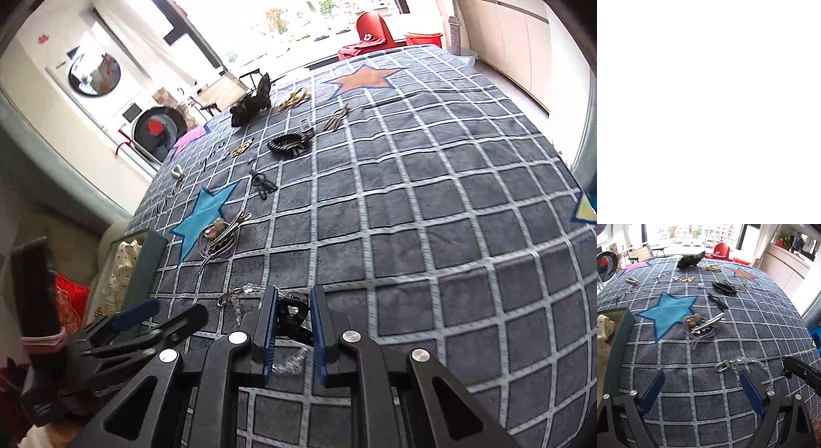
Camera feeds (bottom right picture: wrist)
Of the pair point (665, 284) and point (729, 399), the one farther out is point (665, 284).
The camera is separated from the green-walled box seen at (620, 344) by 4.5 in.
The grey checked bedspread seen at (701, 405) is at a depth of 4.4 in.
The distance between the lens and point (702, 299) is 8.7 in.
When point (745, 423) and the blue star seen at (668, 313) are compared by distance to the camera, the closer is point (745, 423).
